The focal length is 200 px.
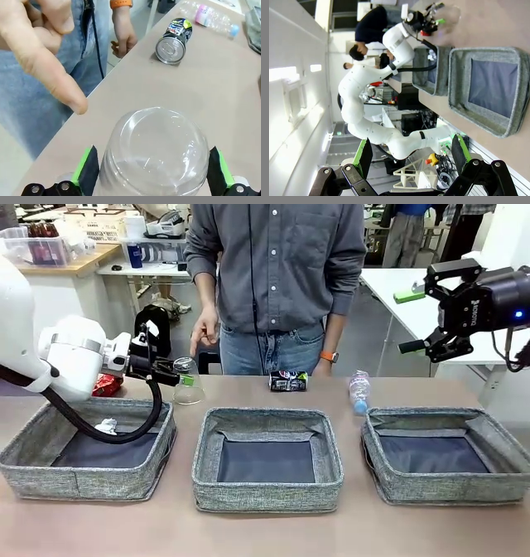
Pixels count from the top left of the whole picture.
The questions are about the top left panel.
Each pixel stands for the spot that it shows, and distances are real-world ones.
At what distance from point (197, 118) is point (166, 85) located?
69 millimetres

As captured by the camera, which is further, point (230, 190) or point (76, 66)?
point (76, 66)

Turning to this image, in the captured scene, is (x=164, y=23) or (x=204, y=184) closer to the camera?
(x=204, y=184)

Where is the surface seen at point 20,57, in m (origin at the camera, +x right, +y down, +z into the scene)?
(-0.076, -0.028, 0.122)

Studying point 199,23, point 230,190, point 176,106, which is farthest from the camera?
point 199,23

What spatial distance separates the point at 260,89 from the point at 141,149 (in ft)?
1.10

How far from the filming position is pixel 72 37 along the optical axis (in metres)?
0.34

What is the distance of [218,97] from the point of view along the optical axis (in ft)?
0.98

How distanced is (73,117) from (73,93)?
11.1 centimetres

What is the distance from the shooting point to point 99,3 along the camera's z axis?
0.36 m

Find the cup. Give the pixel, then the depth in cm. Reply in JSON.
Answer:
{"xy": [154, 155], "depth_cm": 11.9}

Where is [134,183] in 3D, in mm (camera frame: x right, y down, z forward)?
(2, 50, 110)

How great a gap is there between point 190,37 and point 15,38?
1.279 feet

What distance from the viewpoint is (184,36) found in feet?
1.18

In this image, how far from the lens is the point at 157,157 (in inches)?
4.67

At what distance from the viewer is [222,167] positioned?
10.7cm

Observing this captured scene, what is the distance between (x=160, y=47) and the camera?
0.33 metres

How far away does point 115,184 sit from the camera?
0.388 feet
